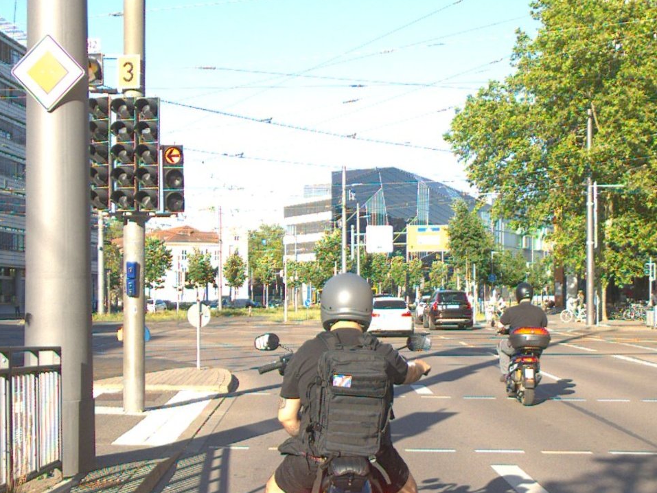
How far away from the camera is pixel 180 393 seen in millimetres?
16551

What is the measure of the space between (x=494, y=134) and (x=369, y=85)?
134ft

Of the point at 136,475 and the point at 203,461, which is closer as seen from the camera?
the point at 136,475

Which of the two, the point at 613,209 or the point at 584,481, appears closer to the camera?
the point at 584,481

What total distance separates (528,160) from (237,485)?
2349 inches

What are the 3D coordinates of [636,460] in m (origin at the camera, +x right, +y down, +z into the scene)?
(2.91, 1.93, 10.37)

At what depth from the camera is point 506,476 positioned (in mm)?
9447

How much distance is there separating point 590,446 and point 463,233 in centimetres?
6376

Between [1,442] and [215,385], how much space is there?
1045 cm

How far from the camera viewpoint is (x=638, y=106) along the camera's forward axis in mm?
61698

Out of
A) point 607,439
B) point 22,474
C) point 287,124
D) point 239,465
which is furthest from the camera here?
point 287,124

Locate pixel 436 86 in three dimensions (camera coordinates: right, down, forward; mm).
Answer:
(2305, -3240, 23806)

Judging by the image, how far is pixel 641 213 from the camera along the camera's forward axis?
72.4m

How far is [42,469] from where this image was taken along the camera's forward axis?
7.70m

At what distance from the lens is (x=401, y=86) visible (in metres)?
26.9

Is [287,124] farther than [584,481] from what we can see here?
Yes

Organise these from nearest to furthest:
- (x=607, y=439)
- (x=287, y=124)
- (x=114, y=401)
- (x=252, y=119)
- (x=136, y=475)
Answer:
(x=136, y=475), (x=607, y=439), (x=114, y=401), (x=252, y=119), (x=287, y=124)

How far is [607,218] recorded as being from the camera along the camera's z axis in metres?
66.2

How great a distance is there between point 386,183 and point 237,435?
3209cm

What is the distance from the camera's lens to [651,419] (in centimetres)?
1421

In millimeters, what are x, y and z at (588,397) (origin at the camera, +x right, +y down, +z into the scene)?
(4002, 2231, 16995)

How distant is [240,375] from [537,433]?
8.78 meters

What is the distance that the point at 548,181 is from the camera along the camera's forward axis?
2575 inches
